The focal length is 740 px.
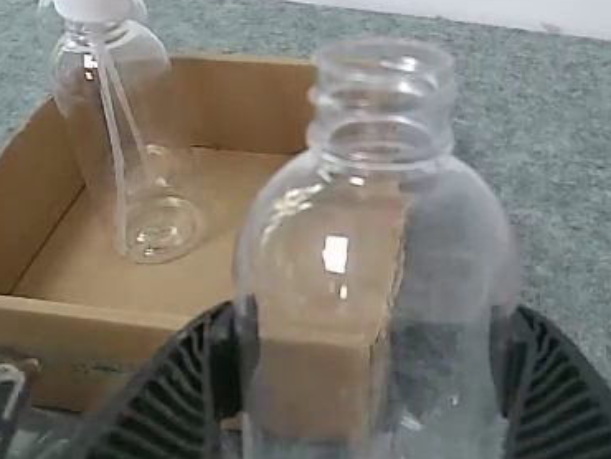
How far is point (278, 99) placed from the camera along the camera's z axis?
0.41m

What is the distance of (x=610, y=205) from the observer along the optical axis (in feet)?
1.31

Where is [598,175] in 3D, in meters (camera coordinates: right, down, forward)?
(0.172, -0.031, 0.420)

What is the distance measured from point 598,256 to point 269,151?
194 mm

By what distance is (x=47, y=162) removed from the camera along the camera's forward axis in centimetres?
38.8

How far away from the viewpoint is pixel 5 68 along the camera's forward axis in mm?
529

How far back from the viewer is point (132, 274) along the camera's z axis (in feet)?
1.22

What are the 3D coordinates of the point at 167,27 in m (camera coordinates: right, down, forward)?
(-0.104, -0.154, 0.576)

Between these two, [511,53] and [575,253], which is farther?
[511,53]

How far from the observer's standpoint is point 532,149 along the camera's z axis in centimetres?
44.0

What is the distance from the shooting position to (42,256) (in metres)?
0.38

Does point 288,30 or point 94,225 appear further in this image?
point 288,30

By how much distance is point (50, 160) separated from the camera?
38.9cm

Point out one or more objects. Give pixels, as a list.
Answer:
- uncapped bottle (372, 255)

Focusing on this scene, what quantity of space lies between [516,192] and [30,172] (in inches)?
9.90

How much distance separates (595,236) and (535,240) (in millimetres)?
33

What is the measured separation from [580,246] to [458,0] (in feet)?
0.83
